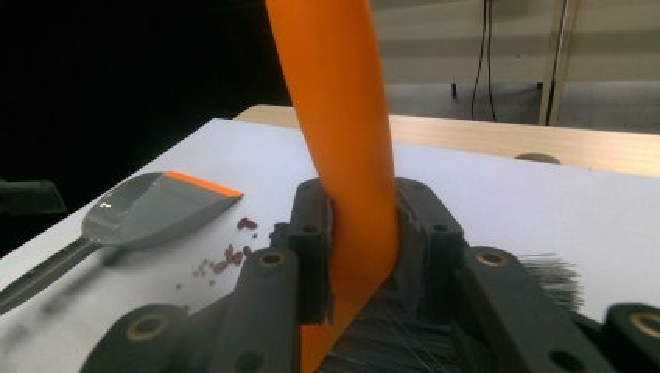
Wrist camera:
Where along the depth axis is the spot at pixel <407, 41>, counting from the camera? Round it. The depth is 56 inches.
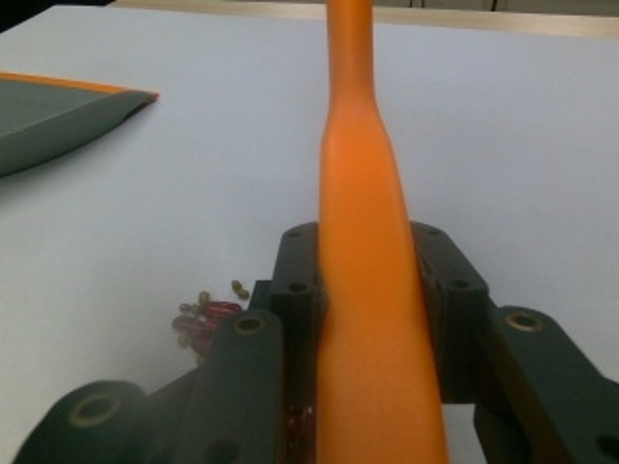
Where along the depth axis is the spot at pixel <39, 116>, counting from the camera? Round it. The depth is 12 inches.
